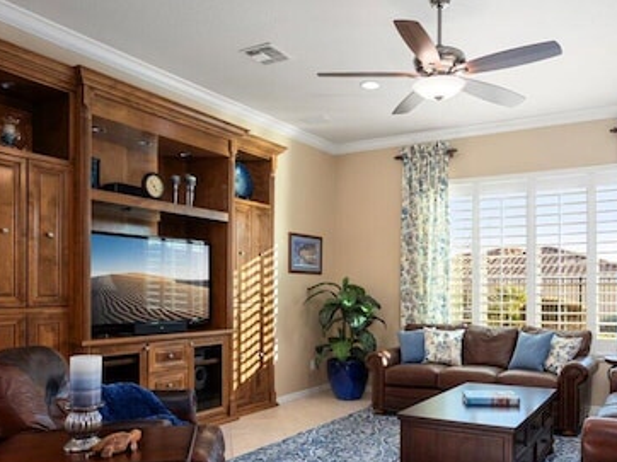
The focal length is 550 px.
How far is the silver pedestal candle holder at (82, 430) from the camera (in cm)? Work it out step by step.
Edges: (82, 410), (82, 453)
True size ≈ 14.9 cm
Size in the image = 453 - 410 = 43 px
Distance from the camera = focal length × true size / size in the image = 550 × 14.9 / 43 = 190.6 cm
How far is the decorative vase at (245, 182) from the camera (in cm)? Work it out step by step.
Edges: (244, 163), (244, 199)
True size ≈ 37.3 cm
Size in the image = 199 - 163 = 36 px
Distance from the camera = focal length × true size / size in the image = 550 × 37.3 / 36 = 569.9 cm
